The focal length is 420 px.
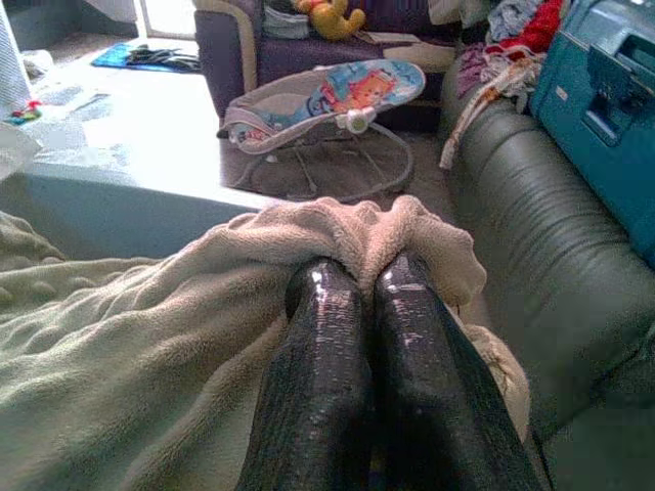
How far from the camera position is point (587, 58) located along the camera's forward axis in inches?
29.86

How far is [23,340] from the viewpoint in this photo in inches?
5.77

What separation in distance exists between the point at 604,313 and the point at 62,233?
0.66 meters

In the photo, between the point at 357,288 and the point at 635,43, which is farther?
the point at 635,43

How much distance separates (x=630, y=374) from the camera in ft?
1.83

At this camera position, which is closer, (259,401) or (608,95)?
(259,401)

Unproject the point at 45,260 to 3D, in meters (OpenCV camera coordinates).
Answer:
(-0.186, 0.011, 0.270)

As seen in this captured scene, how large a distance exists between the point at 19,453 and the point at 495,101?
1.17 m

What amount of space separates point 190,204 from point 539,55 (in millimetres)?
1092

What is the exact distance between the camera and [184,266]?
11.5cm

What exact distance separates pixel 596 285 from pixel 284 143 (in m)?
0.88

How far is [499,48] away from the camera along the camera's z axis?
115.4 centimetres

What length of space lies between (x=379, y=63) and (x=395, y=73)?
9.4cm

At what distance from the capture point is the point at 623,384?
0.57m

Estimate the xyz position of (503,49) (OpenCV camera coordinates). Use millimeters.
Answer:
(478, -534, 1140)

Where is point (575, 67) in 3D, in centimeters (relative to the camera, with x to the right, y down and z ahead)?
(48.1, -34.5, 80.8)

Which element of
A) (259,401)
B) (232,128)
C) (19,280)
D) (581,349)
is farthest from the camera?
(232,128)

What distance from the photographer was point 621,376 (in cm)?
57.2

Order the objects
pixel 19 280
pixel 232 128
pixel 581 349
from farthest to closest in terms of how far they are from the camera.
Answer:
1. pixel 232 128
2. pixel 581 349
3. pixel 19 280

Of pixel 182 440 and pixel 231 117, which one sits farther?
pixel 231 117

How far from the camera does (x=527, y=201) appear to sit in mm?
806

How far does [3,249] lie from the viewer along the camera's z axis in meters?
0.26

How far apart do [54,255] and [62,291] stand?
0.08 meters
